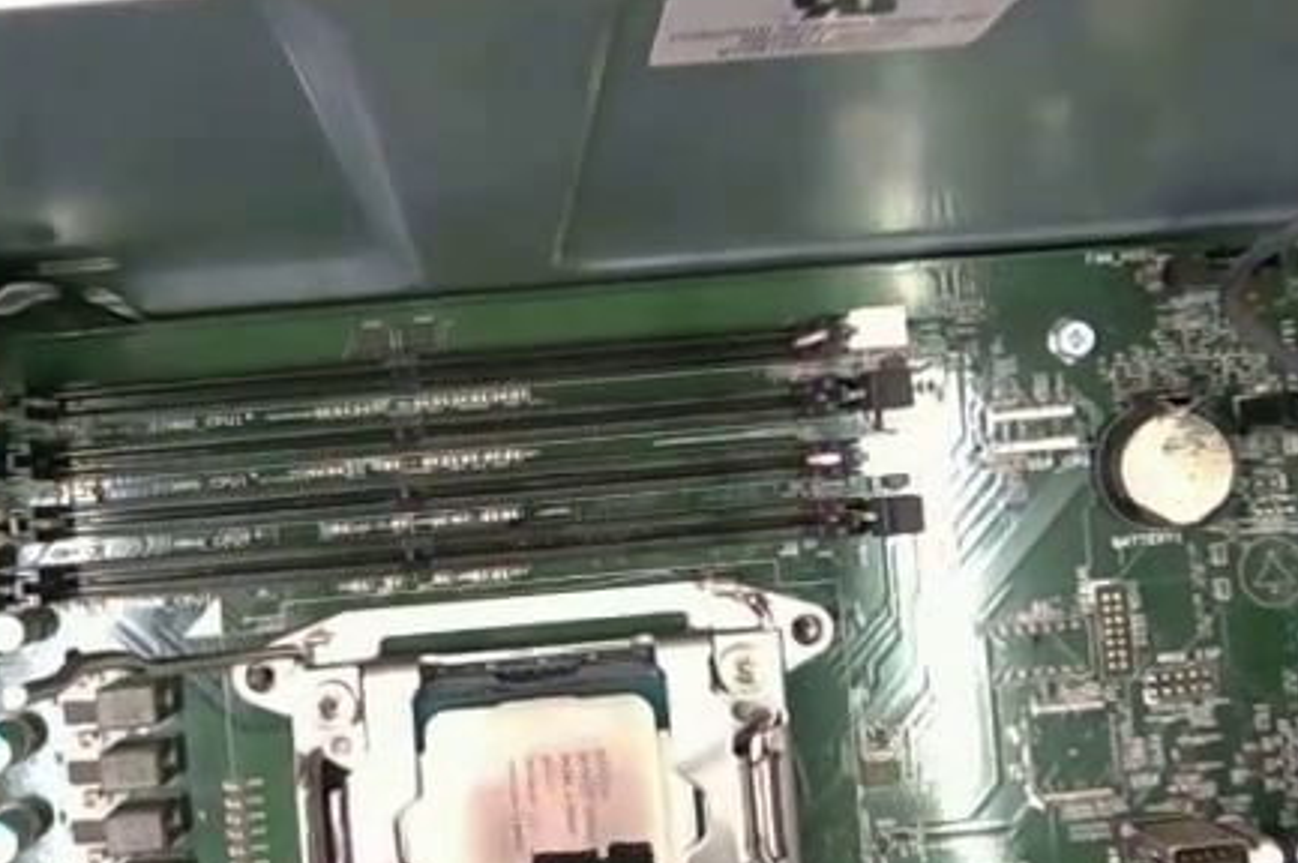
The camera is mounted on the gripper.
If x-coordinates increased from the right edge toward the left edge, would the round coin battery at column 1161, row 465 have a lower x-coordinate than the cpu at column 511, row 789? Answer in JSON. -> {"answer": "yes"}
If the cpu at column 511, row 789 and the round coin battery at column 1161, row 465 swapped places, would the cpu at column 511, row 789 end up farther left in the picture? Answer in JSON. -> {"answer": "no"}
